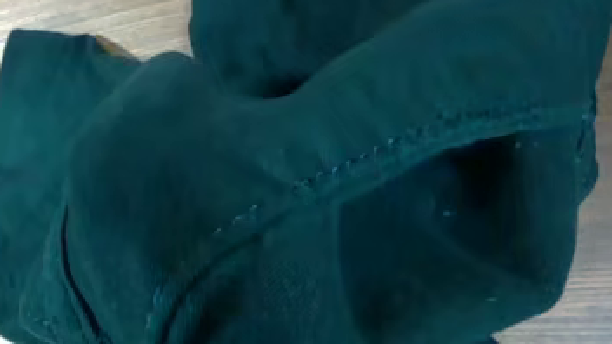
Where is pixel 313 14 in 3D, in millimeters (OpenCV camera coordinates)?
(5, -118, 423)

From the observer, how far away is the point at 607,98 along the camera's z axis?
403 millimetres

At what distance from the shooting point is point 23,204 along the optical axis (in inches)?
17.51

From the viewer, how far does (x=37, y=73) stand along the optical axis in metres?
0.468

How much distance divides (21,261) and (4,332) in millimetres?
61

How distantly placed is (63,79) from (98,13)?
72 mm

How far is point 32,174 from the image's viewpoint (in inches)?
17.80

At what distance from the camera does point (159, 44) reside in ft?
1.537

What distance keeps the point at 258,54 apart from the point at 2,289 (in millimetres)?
285

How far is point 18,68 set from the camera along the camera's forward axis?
18.54 inches

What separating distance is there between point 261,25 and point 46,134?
20.9 centimetres

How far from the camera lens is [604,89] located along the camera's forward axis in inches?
15.89

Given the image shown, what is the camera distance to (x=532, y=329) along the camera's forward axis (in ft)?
1.292

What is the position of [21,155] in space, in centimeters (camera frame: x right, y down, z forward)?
(-24.8, -1.3, 46.0)

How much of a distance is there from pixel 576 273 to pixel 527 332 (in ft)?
0.157

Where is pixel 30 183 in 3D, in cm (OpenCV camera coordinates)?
(-23.3, 1.1, 44.9)

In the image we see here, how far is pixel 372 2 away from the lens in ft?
1.351
